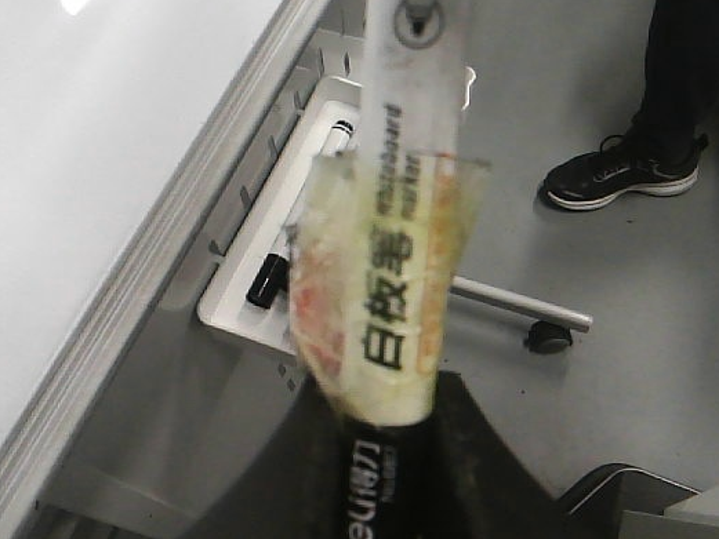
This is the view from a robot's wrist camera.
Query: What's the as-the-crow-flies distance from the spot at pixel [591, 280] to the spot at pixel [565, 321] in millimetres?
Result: 120
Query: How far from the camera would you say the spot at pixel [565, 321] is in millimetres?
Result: 1066
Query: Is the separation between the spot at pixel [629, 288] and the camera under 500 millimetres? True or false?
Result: false
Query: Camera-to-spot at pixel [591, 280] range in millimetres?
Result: 1142
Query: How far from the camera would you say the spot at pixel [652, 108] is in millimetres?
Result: 1066
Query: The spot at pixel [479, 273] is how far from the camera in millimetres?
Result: 1154
